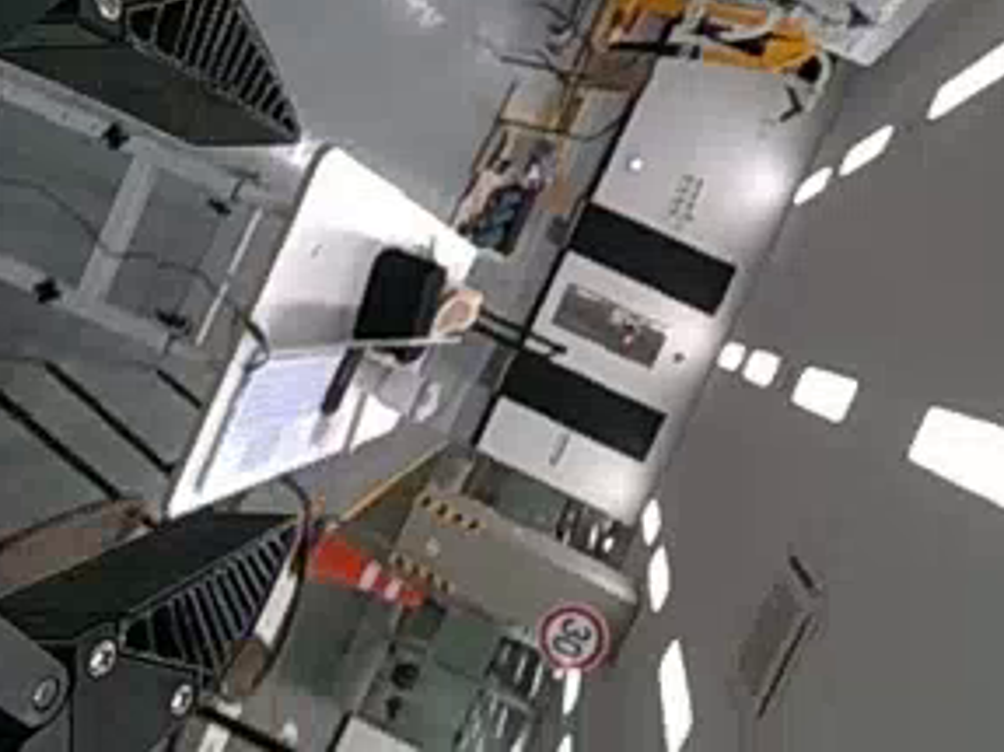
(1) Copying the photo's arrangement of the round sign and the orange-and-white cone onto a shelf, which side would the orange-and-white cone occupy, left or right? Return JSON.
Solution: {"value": "left"}
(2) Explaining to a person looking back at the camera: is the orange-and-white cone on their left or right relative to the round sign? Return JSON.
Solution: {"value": "right"}
